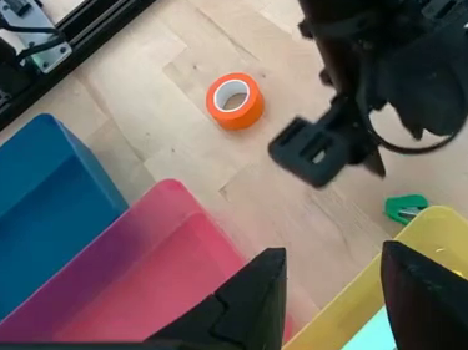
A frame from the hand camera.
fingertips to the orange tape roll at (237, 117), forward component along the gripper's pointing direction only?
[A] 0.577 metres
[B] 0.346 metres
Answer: B
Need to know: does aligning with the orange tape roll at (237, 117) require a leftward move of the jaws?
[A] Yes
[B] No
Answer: A
